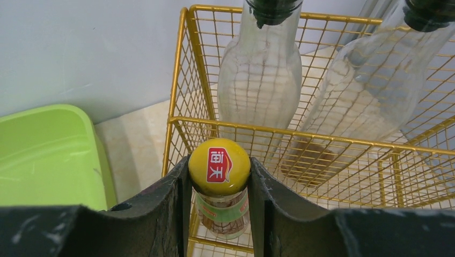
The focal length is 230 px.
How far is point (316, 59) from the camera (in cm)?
43.8
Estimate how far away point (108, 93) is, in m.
0.360
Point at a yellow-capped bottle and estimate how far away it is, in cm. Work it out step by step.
Pixel: (218, 164)
Edges: (195, 188), (246, 188)
Size in pixels = 246 − 195 = 51 px
Actual size ≈ 2.7 cm
Depth = focal length × actual size / size in pixels = 230 × 2.7 / 51 = 12.2 cm
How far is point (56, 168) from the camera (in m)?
0.367
